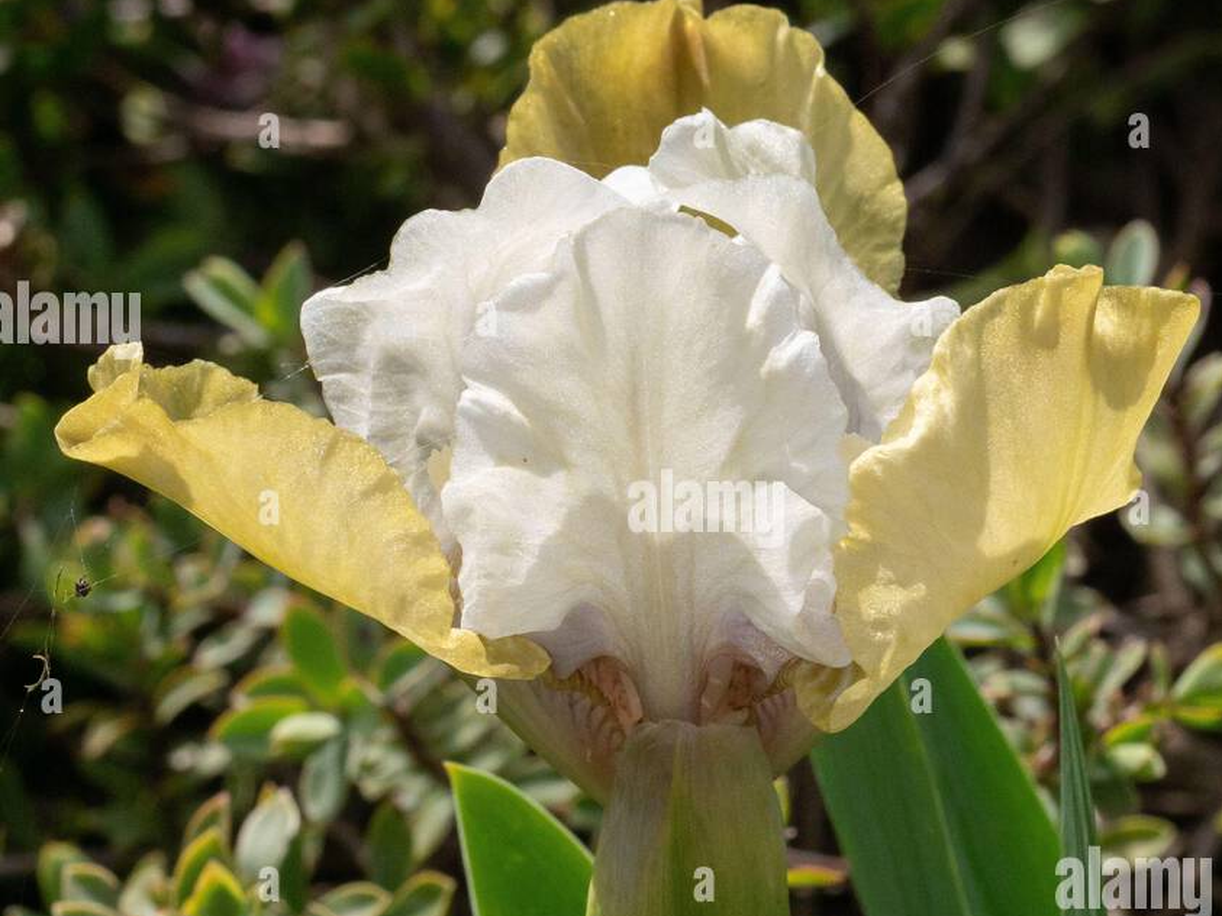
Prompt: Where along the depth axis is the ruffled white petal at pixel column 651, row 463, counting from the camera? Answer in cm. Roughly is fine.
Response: 22 cm.

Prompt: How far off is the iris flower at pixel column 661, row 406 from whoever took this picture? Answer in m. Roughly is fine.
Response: 0.21 m.

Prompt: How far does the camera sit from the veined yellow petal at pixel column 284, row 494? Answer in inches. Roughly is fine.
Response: 8 in.

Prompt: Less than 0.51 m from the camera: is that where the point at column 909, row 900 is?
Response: Yes.

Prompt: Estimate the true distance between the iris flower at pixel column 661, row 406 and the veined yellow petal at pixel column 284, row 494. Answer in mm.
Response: 27 mm.

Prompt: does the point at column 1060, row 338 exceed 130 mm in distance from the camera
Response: Yes.

